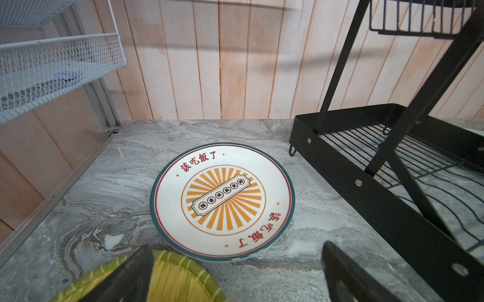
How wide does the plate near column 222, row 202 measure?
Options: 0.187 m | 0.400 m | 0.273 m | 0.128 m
0.187 m
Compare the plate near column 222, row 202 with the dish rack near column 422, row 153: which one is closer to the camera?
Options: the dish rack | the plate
the plate
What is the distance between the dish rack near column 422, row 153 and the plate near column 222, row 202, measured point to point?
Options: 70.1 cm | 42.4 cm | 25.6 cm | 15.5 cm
42.4 cm
